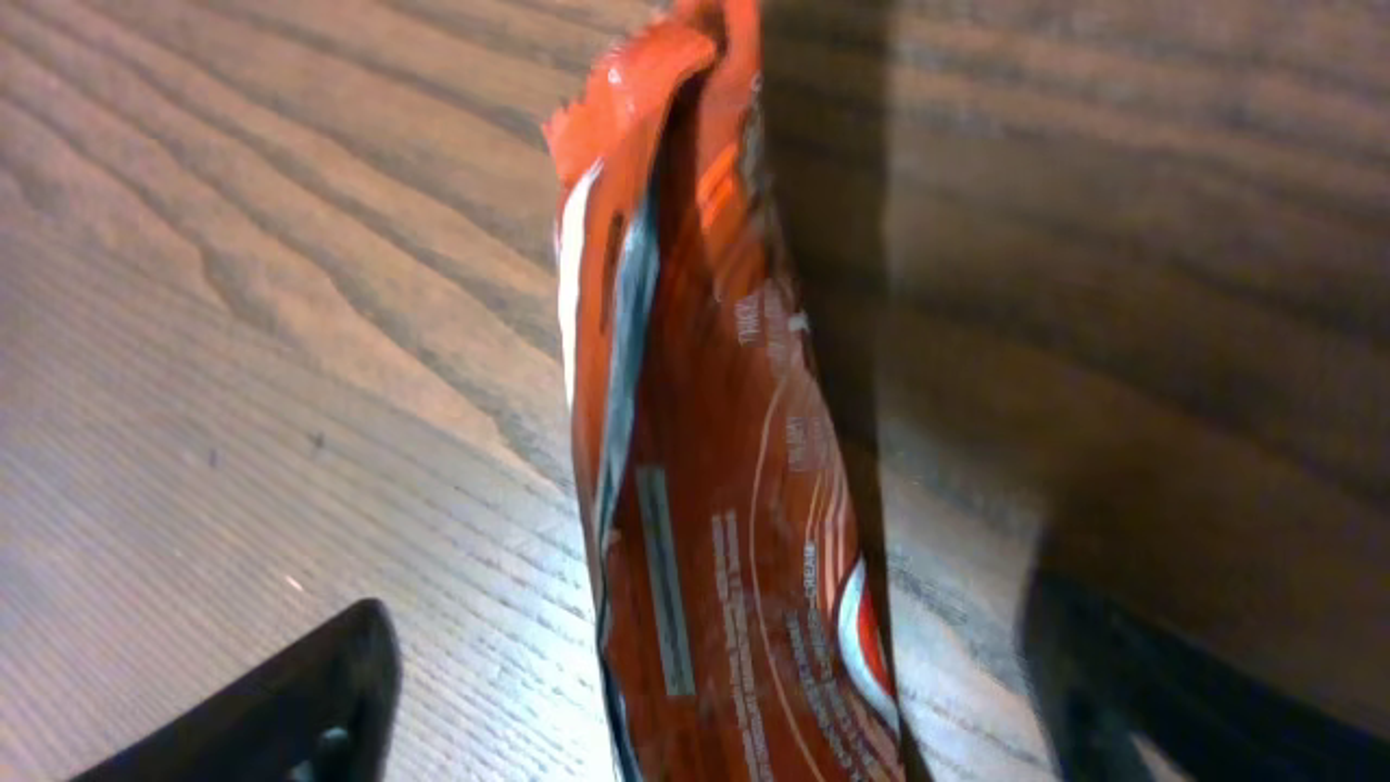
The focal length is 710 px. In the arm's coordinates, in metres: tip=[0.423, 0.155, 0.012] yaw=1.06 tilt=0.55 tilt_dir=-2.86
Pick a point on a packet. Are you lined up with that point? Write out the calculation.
Packet: at (741, 650)
Spot straight below the gripper: (687, 646)
Offset right in the picture ~ 0.005 m
Offset up in the picture ~ -0.002 m
Picture right, in the arm's axes = (cos(yaw), sin(yaw)) = (cos(1.06), sin(1.06)) = (0.489, 0.872)
Picture up, in the arm's axes = (-sin(yaw), cos(yaw)) = (-0.872, 0.489)
Move = offset right * picture right + offset up * picture up = 0.005 * (0.489, 0.872) + (-0.002) * (-0.872, 0.489) = (0.004, 0.003) m
New position = tip + move = (0.423, 0.155) + (0.004, 0.003) = (0.427, 0.158) m
Distance to move = sqrt(0.004**2 + 0.003**2) = 0.005 m
Lined up (within 0.02 m)? 0.005 < 0.02, so yes
